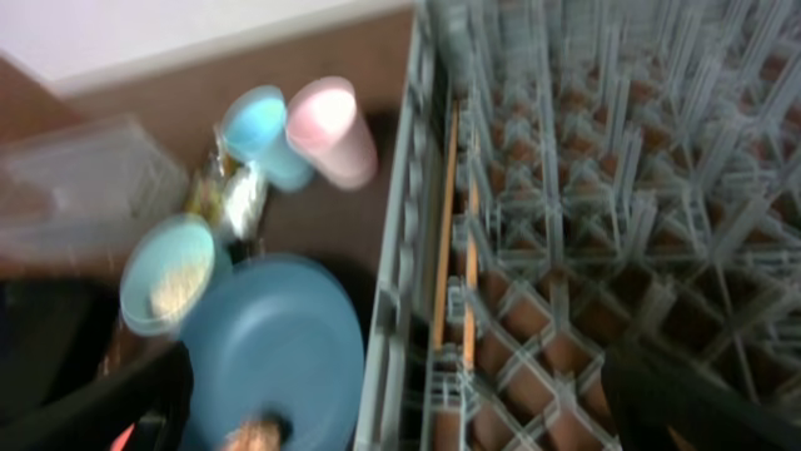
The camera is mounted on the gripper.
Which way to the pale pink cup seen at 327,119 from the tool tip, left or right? left
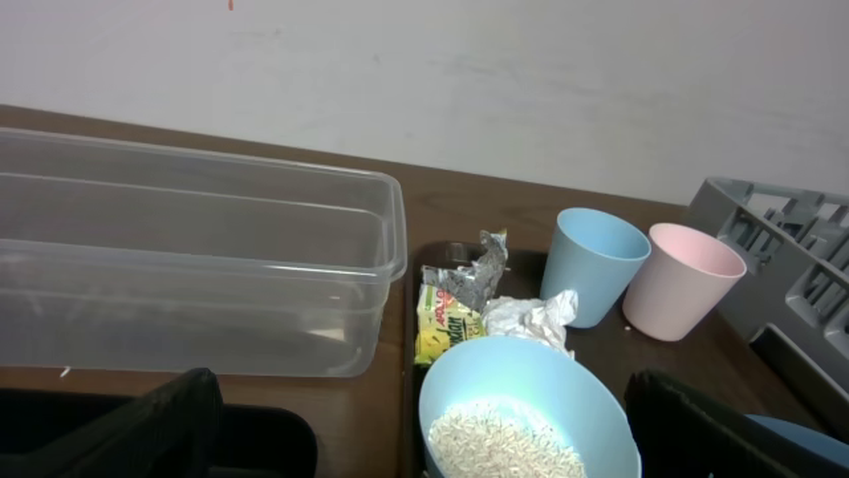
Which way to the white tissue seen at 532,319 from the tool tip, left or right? right
